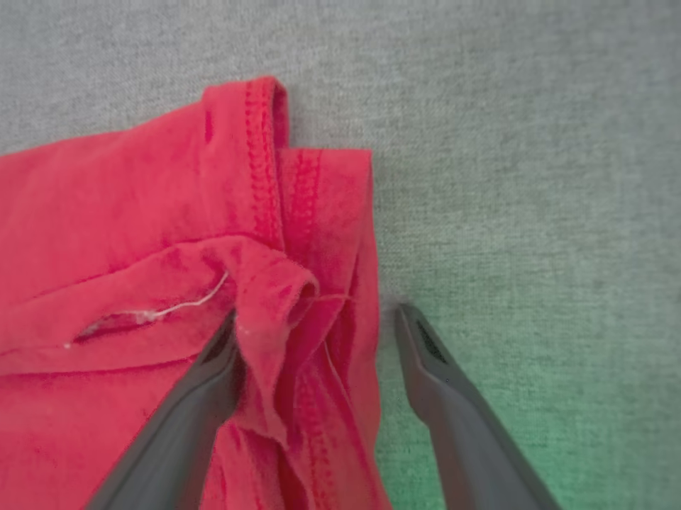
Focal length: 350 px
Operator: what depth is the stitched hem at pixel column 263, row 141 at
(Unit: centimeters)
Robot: 8.5
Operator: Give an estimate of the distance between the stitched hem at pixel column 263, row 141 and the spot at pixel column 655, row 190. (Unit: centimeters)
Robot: 9.4
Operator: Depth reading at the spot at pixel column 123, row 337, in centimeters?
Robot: 9.6
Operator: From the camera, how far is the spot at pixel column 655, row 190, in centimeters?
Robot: 8.5
